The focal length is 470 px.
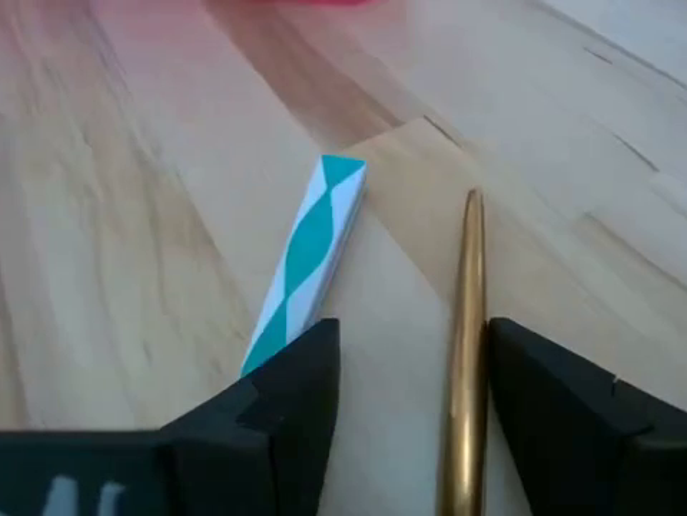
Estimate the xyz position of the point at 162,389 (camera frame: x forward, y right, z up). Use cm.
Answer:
(9.9, -3.8, -2.8)

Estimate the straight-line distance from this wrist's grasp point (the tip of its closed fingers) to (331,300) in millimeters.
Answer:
22

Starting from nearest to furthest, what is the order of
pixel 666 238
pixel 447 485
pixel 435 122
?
pixel 447 485
pixel 666 238
pixel 435 122

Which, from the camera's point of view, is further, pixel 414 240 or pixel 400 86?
pixel 400 86

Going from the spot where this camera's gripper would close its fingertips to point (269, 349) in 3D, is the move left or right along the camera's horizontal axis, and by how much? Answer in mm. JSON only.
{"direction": "left", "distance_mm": 33}

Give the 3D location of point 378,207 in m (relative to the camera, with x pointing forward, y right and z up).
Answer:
(0.125, 0.010, 0.014)

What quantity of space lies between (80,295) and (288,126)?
7.4 centimetres

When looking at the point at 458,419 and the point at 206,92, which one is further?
the point at 206,92

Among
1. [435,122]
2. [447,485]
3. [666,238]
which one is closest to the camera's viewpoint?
[447,485]

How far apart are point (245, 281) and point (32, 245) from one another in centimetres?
5.6

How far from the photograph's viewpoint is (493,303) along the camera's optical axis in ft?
0.35

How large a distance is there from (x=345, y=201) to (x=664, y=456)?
0.270 feet

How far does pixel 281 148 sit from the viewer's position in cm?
13.8

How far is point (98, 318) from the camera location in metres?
0.11

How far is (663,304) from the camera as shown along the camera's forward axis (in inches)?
4.00

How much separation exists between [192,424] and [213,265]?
60 millimetres

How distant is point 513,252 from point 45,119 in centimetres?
14.4

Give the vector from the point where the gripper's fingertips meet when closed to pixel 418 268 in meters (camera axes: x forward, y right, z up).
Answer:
(0.005, 0.001, 0.017)

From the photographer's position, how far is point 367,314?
0.350ft

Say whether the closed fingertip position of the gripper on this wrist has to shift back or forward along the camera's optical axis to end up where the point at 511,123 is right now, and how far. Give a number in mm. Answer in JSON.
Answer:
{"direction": "forward", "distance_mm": 31}

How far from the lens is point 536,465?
7.9 cm

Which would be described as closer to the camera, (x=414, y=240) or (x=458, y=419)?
(x=458, y=419)

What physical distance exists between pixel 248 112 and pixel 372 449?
0.11 meters

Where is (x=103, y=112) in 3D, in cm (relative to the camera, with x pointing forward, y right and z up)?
(14.8, -7.5, 4.5)

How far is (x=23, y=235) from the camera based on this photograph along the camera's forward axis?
0.399ft

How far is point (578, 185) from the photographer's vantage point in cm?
12.3

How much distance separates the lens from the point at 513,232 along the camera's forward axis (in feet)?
0.38
